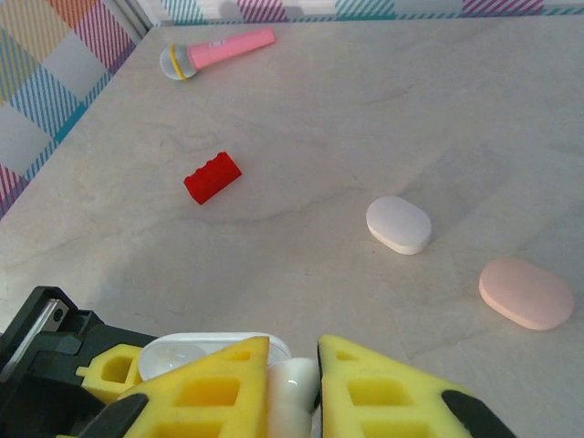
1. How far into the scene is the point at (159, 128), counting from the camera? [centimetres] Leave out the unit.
53.3
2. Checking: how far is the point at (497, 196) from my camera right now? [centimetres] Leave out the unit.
32.1
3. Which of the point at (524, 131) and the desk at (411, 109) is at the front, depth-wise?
point at (524, 131)
